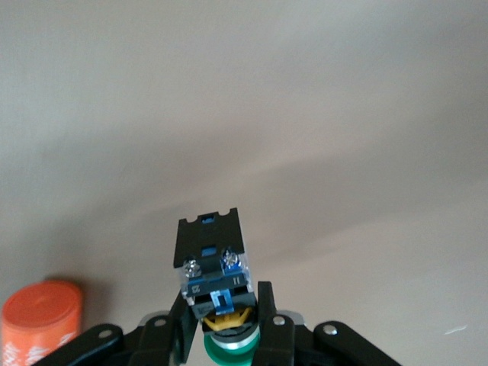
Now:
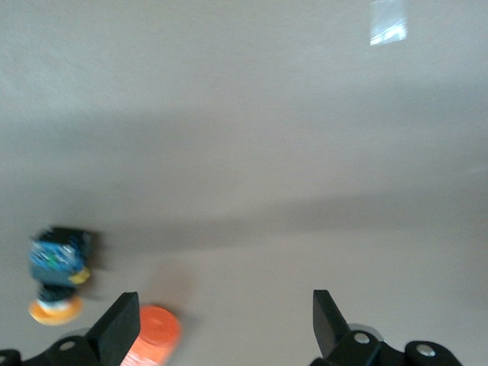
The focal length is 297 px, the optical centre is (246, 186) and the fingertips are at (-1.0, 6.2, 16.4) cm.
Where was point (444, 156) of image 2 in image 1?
out of view
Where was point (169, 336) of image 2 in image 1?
[63, 311]
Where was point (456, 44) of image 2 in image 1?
out of view
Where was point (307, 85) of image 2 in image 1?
out of view
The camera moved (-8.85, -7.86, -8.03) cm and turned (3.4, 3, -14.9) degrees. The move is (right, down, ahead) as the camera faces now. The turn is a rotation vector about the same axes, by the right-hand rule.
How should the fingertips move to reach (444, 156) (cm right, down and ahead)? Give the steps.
Match in image 1: out of view, so can't triangulate
Depth by eye ~ 25.1 cm
Right of the camera ~ 17.0 cm
Down from the camera ~ -2.5 cm
Offset = (right, down, depth) - fingertips = (17.0, -2.5, 25.1) - (-1.0, 6.2, 16.4) = (18.0, -8.7, 8.7) cm
Is that point where the fingertips would close? no
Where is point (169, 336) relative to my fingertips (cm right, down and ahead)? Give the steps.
Match in image 1: (63, 311)
Lens distortion: small
With the camera's turn undone = (63, 311) rotated by (-3.4, -3, 14.9) degrees = (6, 280)
Disparity in x = 6 - 169 = -163 px
Pixels from centre = 6 - 246 = -240 px
Depth = (focal length * move right - pixels from centre * move ahead) / disparity = (297 * (-8.85) - (-240) * (-8.03)) / (-163) = (-2628.45 - 1927.2) / (-163) = -4555.65 / (-163) = 27.9 cm
Right of the camera ~ -7.3 cm
Down from the camera ~ 14.2 cm
Offset = (right, down, depth) - fingertips = (-7.3, 14.2, 27.9) - (-1.0, 6.2, 16.4) = (-6.3, 8.0, 11.5) cm
Is that point where the fingertips would close? no
